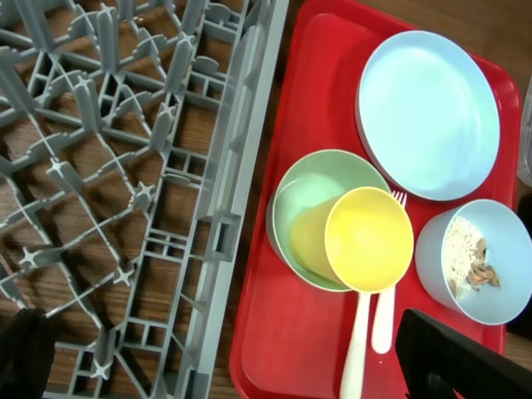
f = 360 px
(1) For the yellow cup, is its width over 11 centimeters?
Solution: No.
